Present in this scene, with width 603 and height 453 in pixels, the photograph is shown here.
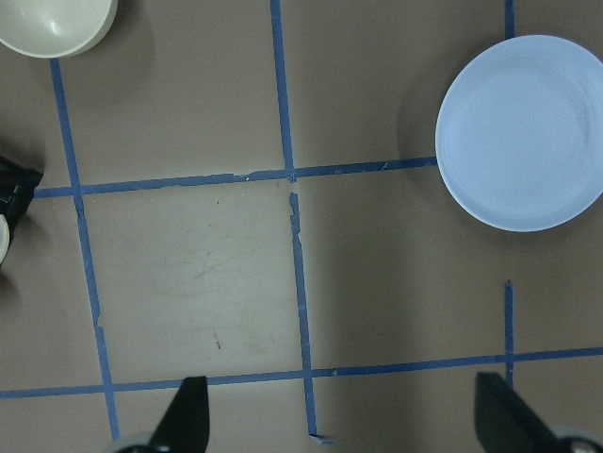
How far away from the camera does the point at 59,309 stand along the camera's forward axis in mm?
514

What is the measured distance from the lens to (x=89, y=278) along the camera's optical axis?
1.667 feet

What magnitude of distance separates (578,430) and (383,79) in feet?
1.594

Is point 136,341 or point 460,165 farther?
point 136,341

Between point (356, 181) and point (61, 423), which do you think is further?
point (61, 423)

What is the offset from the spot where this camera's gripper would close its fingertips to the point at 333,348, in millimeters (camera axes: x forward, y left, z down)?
(361, -22, 86)

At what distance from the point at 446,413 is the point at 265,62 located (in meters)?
0.462

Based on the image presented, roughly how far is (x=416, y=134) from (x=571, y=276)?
9.71 inches

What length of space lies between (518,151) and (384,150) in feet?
0.480

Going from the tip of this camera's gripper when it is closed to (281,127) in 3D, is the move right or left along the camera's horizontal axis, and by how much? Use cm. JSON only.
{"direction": "left", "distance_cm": 3.7}

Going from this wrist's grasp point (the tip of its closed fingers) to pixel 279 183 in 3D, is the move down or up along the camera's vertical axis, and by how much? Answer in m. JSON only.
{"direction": "up", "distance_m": 0.107}

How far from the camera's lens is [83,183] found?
0.489m

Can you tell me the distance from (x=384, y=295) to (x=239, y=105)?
0.271m

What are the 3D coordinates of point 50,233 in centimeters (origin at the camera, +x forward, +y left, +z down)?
(49.9, 29.0, 0.6)

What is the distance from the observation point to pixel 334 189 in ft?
1.608

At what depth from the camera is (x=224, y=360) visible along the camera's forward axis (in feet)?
1.721

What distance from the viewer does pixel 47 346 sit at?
1.713 ft

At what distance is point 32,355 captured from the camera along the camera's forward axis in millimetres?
524

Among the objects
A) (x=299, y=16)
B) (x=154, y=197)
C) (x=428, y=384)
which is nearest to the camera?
(x=299, y=16)

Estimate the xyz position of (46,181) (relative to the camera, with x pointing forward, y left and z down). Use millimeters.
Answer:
(489, 288, -52)

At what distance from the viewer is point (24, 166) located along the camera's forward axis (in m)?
0.486

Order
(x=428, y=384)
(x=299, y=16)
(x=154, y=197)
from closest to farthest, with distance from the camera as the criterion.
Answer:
1. (x=299, y=16)
2. (x=154, y=197)
3. (x=428, y=384)

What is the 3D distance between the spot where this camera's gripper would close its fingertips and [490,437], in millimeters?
52

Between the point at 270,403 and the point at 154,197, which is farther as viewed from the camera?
the point at 270,403

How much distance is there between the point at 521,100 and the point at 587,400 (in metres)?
0.370

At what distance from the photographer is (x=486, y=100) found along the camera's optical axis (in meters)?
0.470

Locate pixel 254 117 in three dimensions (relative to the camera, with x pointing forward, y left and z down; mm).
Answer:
(477, 54, -121)
